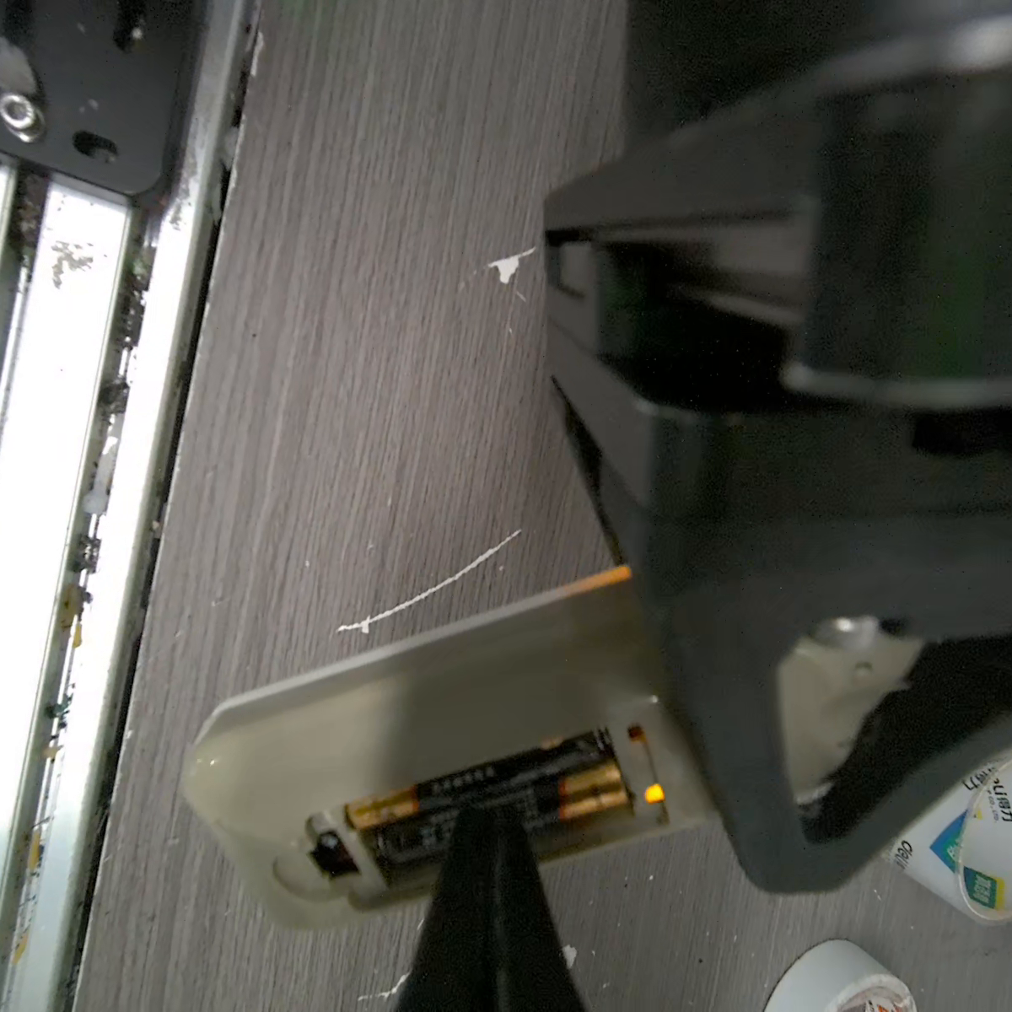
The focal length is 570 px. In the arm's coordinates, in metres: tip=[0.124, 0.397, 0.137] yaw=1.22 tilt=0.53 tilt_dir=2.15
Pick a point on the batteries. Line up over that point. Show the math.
Batteries: pixel (503, 785)
Going straight down, the gripper lands at: (473, 823)
Offset right in the picture ~ 0.003 m
Offset up in the picture ~ 0.009 m
Picture right, in the arm's axes = (cos(yaw), sin(yaw)) = (cos(1.22), sin(1.22)) = (0.344, 0.939)
Picture up, in the arm's axes = (-sin(yaw), cos(yaw)) = (-0.939, 0.344)
Move = offset right * picture right + offset up * picture up = 0.003 * (0.344, 0.939) + 0.009 * (-0.939, 0.344) = (-0.007, 0.006) m
Goal = tip + move = (0.124, 0.397) + (-0.007, 0.006) = (0.117, 0.403) m
Distance to move = sqrt((-0.007)**2 + 0.006**2) = 0.009 m
Lined up before moving (within 0.02 m)? 0.009 < 0.02, so yes
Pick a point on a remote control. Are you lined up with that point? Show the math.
Remote control: pixel (417, 711)
Going straight down, the gripper lands at: (473, 823)
Offset right in the picture ~ -0.011 m
Offset up in the picture ~ 0.022 m
Picture right, in the arm's axes = (cos(yaw), sin(yaw)) = (cos(1.22), sin(1.22)) = (0.344, 0.939)
Picture up, in the arm's axes = (-sin(yaw), cos(yaw)) = (-0.939, 0.344)
Move = offset right * picture right + offset up * picture up = -0.011 * (0.344, 0.939) + 0.022 * (-0.939, 0.344) = (-0.024, -0.003) m
Goal = tip + move = (0.124, 0.397) + (-0.024, -0.003) = (0.100, 0.394) m
Distance to move = sqrt((-0.024)**2 + (-0.003)**2) = 0.024 m
Lined up (within 0.02 m)? 0.024 >= 0.02, so no
